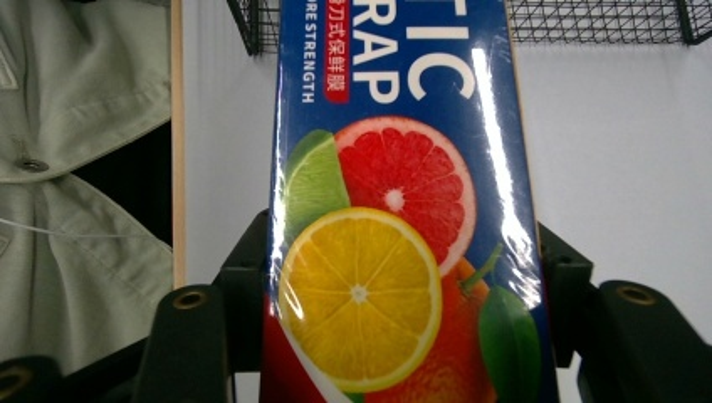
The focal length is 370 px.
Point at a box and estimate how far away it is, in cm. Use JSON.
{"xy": [407, 321], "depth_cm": 6.7}
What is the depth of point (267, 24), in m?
0.289
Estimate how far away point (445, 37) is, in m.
0.081
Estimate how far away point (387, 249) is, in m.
0.070
